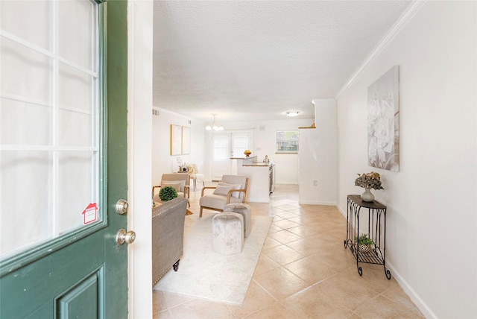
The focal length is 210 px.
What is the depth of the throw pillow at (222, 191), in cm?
417.2
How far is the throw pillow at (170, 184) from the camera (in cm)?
435.5
